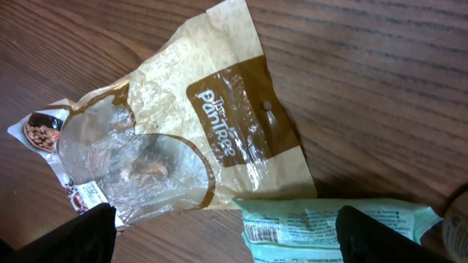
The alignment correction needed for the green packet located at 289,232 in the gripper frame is 1.5 in to the right and 2.3 in down.
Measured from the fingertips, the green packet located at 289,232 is 3.3 in away.
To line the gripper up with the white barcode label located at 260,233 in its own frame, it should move 0.8 in to the right and 2.6 in down.
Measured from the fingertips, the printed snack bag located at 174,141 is 4.2 in away.
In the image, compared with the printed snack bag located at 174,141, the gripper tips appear lower.
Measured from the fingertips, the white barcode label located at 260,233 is 3.5 in away.
